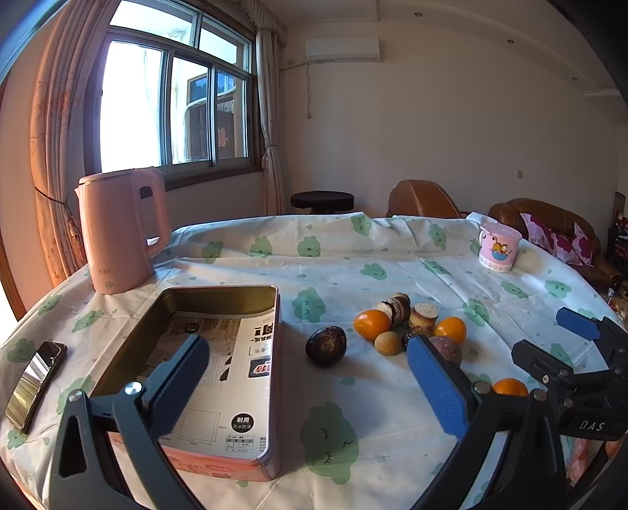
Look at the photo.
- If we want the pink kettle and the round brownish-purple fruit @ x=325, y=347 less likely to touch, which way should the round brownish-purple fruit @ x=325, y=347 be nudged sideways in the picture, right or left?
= right
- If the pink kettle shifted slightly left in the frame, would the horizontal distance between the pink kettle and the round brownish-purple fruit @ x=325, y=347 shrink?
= no
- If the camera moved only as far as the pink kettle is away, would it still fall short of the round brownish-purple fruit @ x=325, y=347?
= no
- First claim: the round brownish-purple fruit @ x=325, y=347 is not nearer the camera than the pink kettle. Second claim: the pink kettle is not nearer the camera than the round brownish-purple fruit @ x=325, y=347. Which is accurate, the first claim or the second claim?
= the second claim
